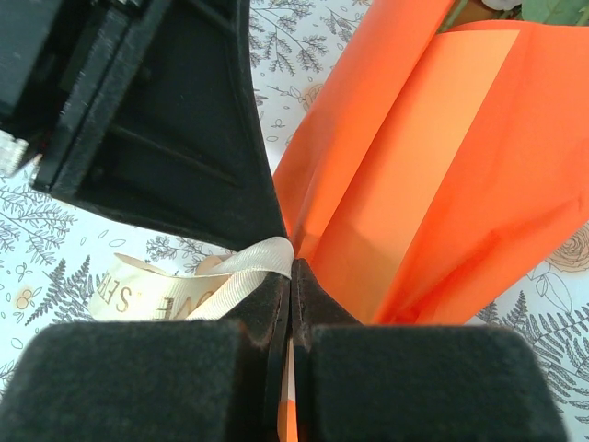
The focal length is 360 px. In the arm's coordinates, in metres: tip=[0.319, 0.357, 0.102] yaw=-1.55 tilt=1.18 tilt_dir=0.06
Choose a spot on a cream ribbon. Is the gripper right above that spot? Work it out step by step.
Cream ribbon: pixel (135, 290)
Going straight down, the gripper lands at: (292, 266)
Error right in the picture ≈ -0.056 m
Error up in the picture ≈ -0.012 m
Picture right, in the arm's axes = (cos(yaw), sin(yaw)) = (cos(-1.55), sin(-1.55)) = (0.021, -1.000)
Picture up, in the arm's axes = (-sin(yaw), cos(yaw)) = (1.000, 0.021)
Move = error right × picture right + error up × picture up = -0.056 × (0.021, -1.000) + (-0.012) × (1.000, 0.021) = (-0.013, 0.056) m
Goal = tip + move = (0.319, 0.357) + (-0.013, 0.056) = (0.306, 0.413) m
Length of the move = √((-0.013)² + 0.056²) = 0.057 m
Lined up (within 0.02 m)? 0.057 ≥ 0.02, so no
